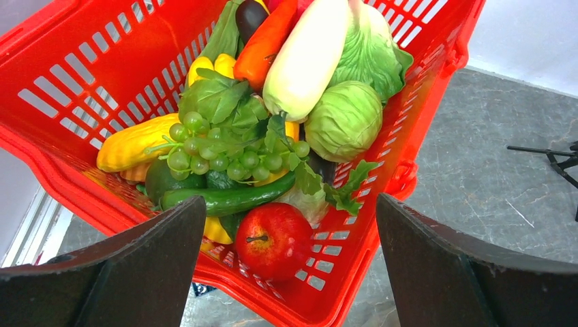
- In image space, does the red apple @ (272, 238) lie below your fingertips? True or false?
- True
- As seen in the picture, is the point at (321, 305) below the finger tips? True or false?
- True
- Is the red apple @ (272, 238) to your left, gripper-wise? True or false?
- True
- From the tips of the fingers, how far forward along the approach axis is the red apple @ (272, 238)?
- 40 millimetres
